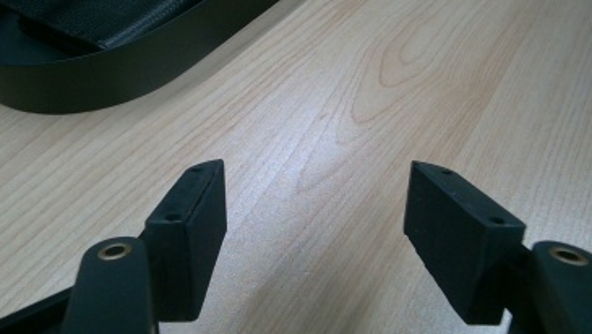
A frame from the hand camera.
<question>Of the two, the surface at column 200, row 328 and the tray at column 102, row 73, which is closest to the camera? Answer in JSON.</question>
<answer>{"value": "surface at column 200, row 328"}</answer>
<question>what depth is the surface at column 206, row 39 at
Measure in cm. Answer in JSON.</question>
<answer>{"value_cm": 18.8}</answer>
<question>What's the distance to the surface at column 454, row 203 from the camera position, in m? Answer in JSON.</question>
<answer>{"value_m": 0.077}</answer>
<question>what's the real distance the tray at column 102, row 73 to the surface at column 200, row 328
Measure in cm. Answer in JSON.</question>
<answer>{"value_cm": 12.1}</answer>
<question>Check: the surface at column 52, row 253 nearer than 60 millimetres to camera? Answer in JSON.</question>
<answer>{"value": false}</answer>
